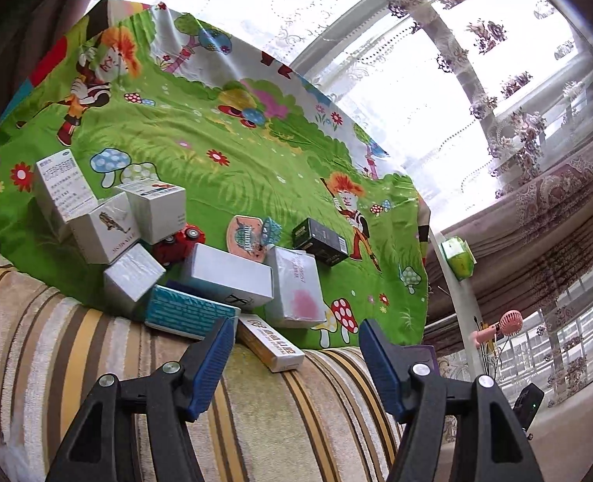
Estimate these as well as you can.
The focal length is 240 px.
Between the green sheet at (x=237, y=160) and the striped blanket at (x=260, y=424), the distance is 368 millimetres.
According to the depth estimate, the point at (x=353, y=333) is 340 millimetres from the camera.
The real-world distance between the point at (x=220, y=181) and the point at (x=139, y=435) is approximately 313 millimetres.
